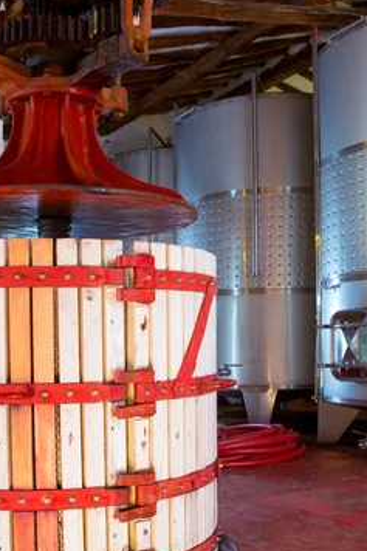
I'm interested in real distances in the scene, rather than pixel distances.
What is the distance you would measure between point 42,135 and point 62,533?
5.30 feet

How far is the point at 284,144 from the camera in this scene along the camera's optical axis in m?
7.45

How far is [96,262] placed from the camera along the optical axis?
252cm

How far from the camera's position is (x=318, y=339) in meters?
6.48

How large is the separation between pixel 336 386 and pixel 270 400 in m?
1.16

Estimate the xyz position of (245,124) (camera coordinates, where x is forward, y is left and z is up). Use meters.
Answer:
(7.57, -0.62, 1.51)

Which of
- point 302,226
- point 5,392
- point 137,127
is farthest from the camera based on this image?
point 137,127

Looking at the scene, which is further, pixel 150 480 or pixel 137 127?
pixel 137 127

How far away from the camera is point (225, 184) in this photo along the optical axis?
7649mm

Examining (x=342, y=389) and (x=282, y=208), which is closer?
(x=342, y=389)

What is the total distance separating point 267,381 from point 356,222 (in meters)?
1.95

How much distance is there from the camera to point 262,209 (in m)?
7.43

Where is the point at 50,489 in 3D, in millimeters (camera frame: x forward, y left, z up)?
(2453, 423, -679)

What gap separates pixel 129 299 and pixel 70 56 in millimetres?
1166

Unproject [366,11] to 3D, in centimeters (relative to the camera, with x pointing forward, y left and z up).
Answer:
(636, -155, 223)

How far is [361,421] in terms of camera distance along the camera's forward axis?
25.9ft

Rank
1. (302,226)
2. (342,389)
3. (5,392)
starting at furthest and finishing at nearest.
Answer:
(302,226), (342,389), (5,392)

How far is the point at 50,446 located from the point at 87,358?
0.30m

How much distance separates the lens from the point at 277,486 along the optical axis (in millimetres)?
5053

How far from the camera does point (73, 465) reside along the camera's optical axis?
248 cm

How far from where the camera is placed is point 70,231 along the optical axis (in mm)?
3584

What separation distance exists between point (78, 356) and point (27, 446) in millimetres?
323

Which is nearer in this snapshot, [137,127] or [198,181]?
[198,181]
